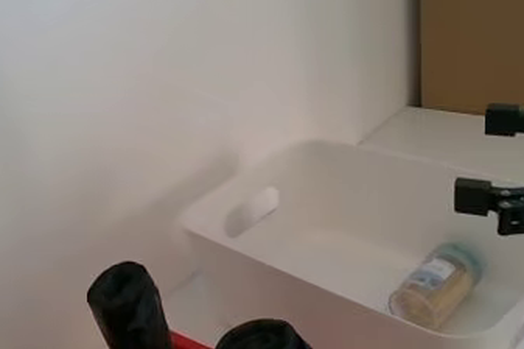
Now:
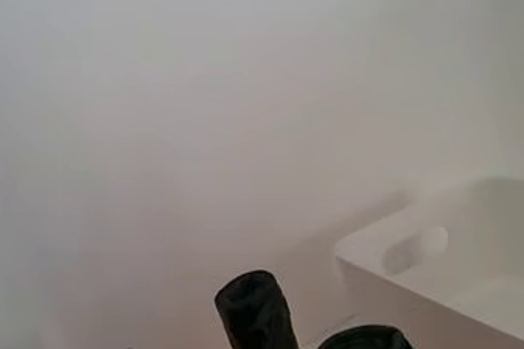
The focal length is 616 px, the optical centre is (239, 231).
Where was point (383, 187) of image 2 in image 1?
[213, 150]
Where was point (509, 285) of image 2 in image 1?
[329, 238]
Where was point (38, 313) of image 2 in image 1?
out of view
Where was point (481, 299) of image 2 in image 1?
[307, 253]
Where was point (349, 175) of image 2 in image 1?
[182, 141]
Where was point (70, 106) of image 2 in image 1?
out of view
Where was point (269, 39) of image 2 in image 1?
[101, 2]
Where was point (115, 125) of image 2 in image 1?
out of view
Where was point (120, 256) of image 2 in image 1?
out of view
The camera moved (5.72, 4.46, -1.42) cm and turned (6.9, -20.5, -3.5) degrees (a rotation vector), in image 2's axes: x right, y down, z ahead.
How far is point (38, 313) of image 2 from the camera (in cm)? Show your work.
In image 1: out of view, so can't triangulate
Depth by eye ~ 50.3 cm
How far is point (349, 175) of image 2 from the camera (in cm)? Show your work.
In image 1: (182, 141)
Lens distortion: small
With the camera's turn undone = (182, 141) rotated by (-6.9, 20.5, 3.5) degrees = (410, 218)
Shift in x = 410 - 349 = 61 px
Pixels from centre = 410 - 239 = 171 px
Depth = (focal length * move right - pixels from centre * move ahead) / shift = (616 * 5.72 - 171 * (-1.42)) / 61 = (3523.52 - (-242.82)) / 61 = 3766.34 / 61 = 61.7 cm
